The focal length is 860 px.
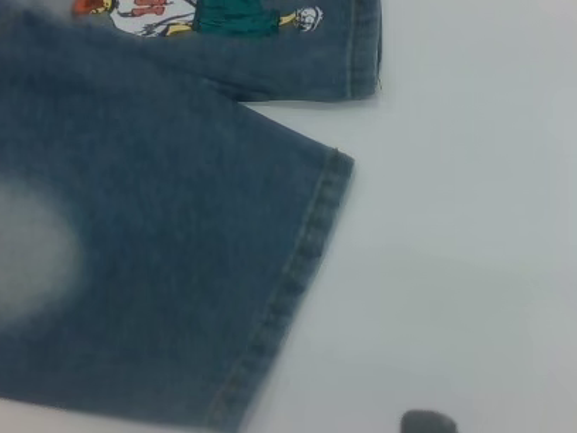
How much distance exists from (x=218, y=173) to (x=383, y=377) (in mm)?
155

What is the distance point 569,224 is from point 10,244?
0.311 m

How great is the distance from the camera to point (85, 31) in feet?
1.897

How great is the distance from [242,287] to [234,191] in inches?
2.46

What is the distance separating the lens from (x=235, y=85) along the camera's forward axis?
1.786 ft

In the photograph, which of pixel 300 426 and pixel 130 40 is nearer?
pixel 300 426

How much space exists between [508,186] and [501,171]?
0.011 m

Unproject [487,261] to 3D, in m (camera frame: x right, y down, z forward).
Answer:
(0.109, 0.024, 0.465)

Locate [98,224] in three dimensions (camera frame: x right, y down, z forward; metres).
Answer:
(-0.106, 0.004, 0.488)

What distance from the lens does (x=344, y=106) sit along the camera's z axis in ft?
1.747

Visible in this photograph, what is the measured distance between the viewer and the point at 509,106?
1.725ft

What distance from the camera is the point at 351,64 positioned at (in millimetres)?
548

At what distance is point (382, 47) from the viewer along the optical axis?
0.559 metres

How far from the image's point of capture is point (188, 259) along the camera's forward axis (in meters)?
0.472

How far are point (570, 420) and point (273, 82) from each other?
26.9 centimetres

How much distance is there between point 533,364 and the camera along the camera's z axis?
1.415 ft

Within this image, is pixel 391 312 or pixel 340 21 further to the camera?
pixel 340 21

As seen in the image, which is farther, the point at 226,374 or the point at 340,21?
the point at 340,21

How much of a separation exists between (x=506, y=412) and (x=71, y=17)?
38.2cm

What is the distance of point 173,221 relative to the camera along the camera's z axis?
486 mm

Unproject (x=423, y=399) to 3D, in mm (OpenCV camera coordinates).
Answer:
(67, 92, 425)
